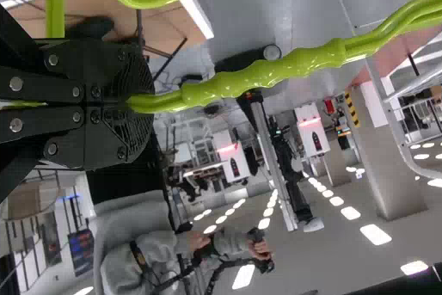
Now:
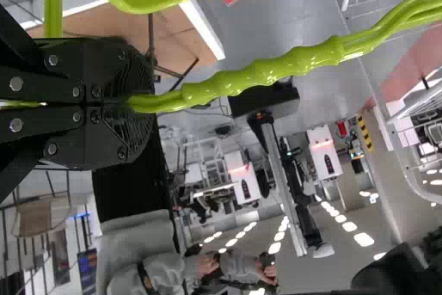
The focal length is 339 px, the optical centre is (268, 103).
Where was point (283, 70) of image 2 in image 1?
moved
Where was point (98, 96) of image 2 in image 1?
on the gripper
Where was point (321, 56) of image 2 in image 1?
moved
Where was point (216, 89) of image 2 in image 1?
moved
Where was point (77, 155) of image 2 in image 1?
on the gripper
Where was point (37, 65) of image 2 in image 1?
on the gripper
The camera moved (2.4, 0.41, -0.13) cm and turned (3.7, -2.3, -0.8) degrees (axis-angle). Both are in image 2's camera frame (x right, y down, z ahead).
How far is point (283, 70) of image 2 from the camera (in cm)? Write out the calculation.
Same point in image 1: it moved, so can't triangulate
Depth ≈ 21.0 cm
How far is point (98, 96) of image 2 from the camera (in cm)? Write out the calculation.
Same point in image 1: it moves with the camera, so can't triangulate
Depth ≈ 17.6 cm
